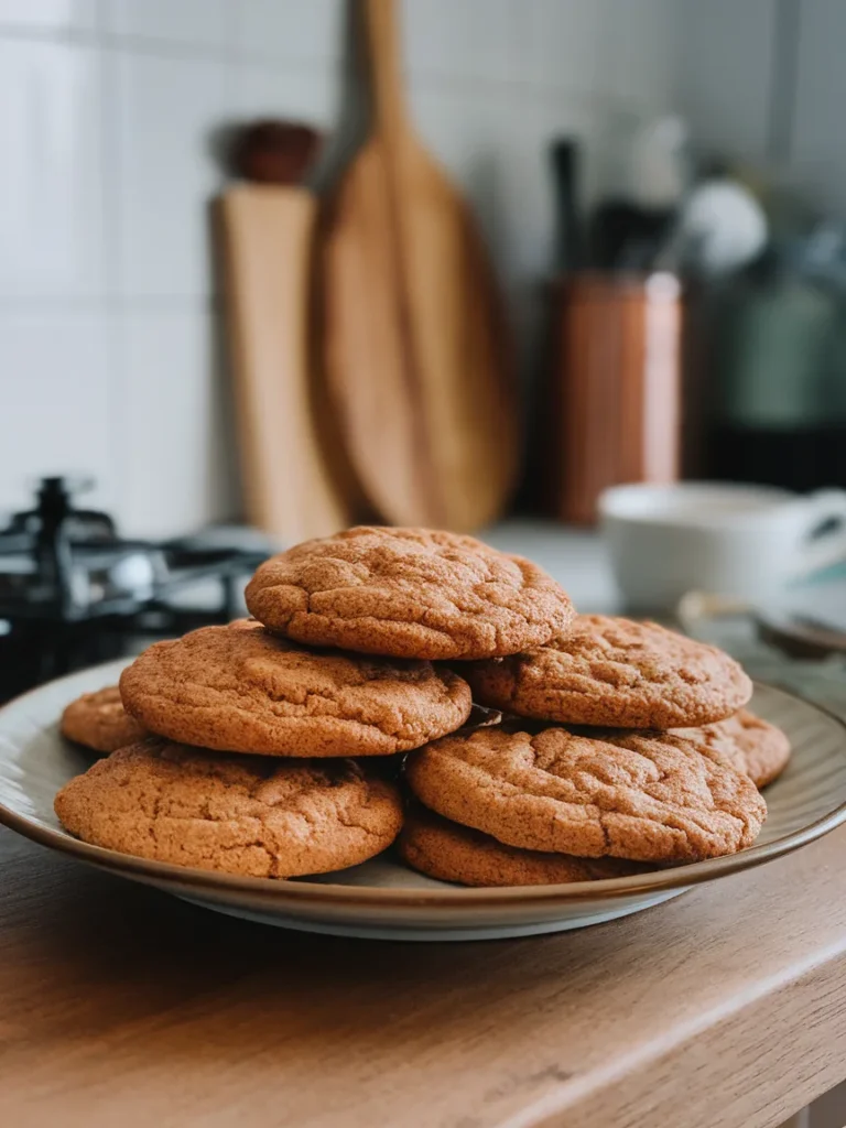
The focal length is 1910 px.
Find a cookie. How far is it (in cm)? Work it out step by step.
Position in the image: (592, 791)
Edges: (405, 773), (763, 811)
Span in the image = sqrt((763 - 405)**2 + (811 - 773)**2) = 360 px
Actual span ~ 10.1 cm
Depth = focal length * actual span / span in the image = 1910 * 10.1 / 360 = 53.6 cm
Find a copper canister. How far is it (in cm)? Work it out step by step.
Position in the image: (611, 388)
Edges: (589, 523), (629, 278)
Span in the image = sqrt((629 - 589)**2 + (523 - 278)**2) = 248 px
Actual span ~ 13.8 cm
Depth = focal length * actual span / span in the image = 1910 * 13.8 / 248 = 106.3 cm
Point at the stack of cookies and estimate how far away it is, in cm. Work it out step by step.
Position in the image: (411, 724)
Edges: (66, 724), (783, 741)
Span in the image = sqrt((783 - 66)**2 + (741 - 724)**2) = 717 px
Actual span ~ 20.3 cm
Depth = focal length * actual span / span in the image = 1910 * 20.3 / 717 = 54.1 cm
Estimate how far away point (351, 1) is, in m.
0.974
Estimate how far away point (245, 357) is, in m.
0.948
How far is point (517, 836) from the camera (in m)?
0.525
